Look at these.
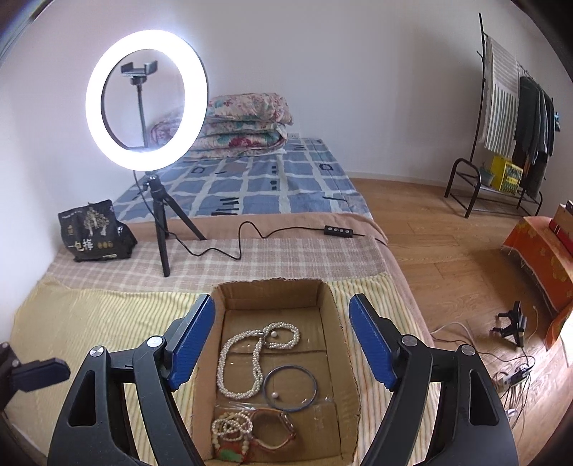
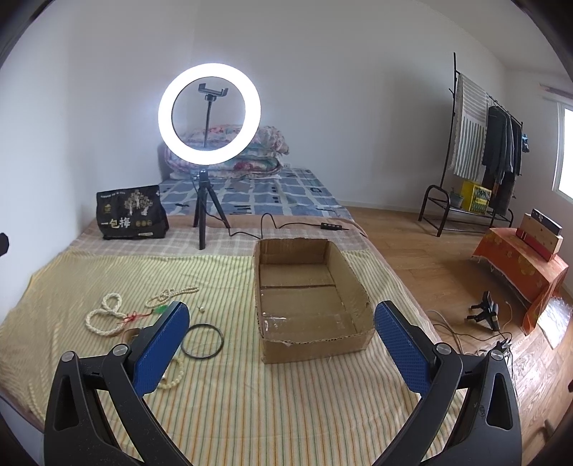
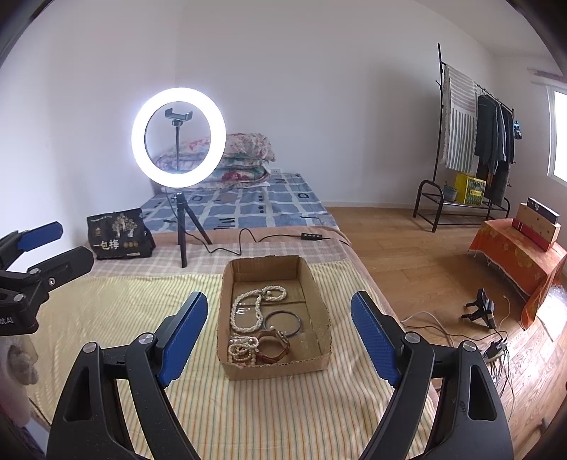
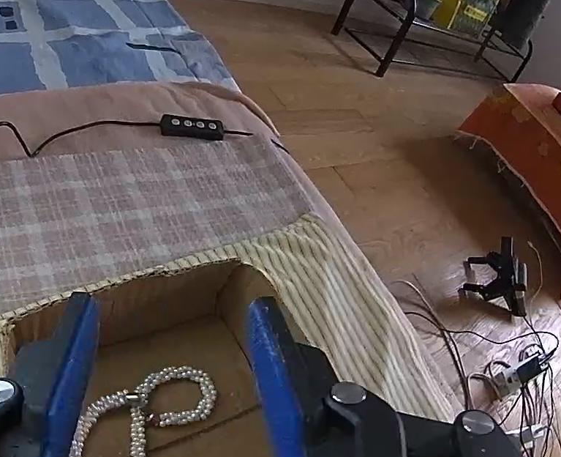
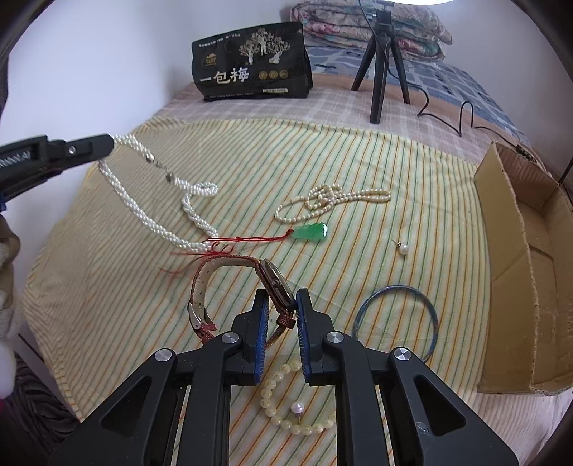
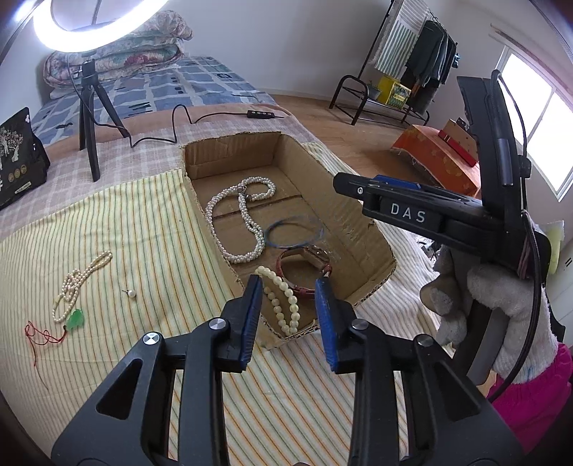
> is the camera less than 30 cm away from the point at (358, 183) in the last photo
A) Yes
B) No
A) Yes
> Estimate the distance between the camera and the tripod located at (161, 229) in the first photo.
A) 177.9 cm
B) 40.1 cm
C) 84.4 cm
B) 40.1 cm
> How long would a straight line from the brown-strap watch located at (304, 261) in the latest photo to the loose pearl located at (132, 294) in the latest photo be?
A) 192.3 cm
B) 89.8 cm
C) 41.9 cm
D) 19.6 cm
D) 19.6 cm
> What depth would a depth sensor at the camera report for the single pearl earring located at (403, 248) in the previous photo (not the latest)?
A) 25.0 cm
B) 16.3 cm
B) 16.3 cm
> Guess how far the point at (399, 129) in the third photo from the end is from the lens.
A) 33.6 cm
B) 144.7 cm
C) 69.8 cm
B) 144.7 cm
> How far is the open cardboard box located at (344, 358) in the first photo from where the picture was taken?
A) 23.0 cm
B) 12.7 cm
A) 23.0 cm
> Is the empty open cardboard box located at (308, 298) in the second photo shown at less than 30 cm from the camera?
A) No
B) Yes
A) No
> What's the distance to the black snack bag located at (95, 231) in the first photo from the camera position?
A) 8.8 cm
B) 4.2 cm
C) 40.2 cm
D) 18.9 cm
C) 40.2 cm
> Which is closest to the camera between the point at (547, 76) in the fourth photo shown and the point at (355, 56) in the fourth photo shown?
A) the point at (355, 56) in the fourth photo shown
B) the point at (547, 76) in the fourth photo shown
A) the point at (355, 56) in the fourth photo shown
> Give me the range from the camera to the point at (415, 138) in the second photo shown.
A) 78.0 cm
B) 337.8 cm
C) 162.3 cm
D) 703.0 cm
C) 162.3 cm
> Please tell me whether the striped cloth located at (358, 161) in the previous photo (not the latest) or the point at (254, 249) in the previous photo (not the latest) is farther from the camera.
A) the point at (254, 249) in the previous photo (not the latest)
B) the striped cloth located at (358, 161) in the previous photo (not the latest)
B) the striped cloth located at (358, 161) in the previous photo (not the latest)
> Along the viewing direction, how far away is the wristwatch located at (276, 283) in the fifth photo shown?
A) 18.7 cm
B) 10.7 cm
B) 10.7 cm
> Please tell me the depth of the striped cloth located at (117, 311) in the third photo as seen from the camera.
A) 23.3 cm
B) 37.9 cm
B) 37.9 cm
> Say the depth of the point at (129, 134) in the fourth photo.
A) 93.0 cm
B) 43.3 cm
B) 43.3 cm
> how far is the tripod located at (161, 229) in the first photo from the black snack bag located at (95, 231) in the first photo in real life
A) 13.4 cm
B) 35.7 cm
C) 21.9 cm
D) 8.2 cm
C) 21.9 cm
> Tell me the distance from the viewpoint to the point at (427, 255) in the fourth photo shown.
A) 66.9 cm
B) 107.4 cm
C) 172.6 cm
B) 107.4 cm
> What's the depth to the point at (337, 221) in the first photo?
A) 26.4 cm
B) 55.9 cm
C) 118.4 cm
B) 55.9 cm
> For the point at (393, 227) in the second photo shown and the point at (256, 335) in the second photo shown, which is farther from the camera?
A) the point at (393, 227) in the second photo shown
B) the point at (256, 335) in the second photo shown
A) the point at (393, 227) in the second photo shown
